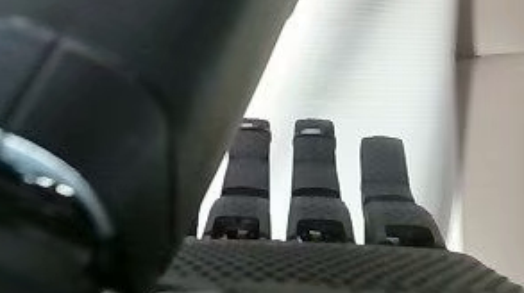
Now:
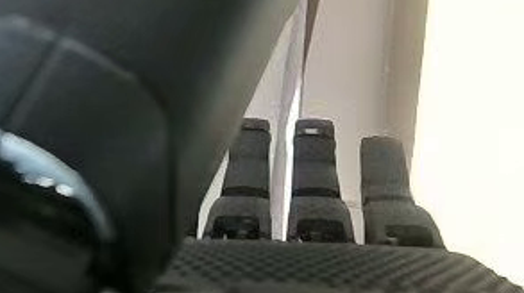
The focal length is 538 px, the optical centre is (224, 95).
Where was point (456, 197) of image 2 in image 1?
out of view
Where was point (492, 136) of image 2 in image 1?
out of view
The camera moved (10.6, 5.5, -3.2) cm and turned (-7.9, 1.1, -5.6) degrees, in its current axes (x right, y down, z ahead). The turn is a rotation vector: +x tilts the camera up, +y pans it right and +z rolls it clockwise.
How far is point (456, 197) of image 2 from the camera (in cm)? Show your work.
Same point in image 1: out of view, so can't triangulate
Depth by eye ≈ 65.1 cm
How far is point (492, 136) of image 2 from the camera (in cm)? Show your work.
Same point in image 1: out of view, so can't triangulate
Depth by eye ≈ 61.6 cm
